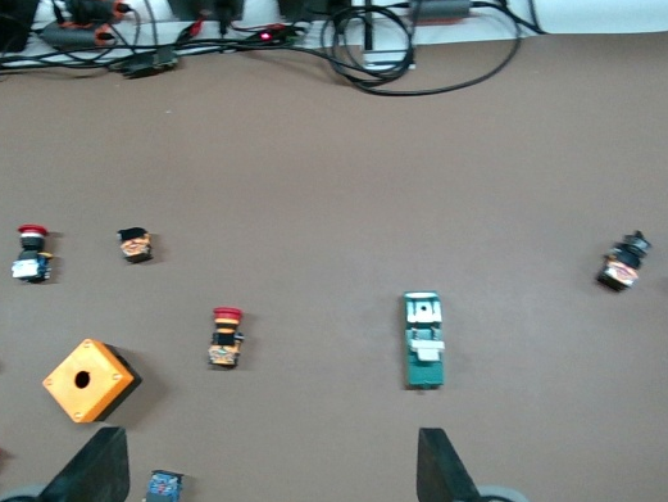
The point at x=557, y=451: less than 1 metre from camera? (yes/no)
yes
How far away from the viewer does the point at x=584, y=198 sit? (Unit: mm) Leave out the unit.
705
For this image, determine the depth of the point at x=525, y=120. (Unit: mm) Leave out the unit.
748
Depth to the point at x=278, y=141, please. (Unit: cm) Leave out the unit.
75.7
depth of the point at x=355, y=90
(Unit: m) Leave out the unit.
0.778
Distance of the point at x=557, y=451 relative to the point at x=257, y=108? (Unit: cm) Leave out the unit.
63.2
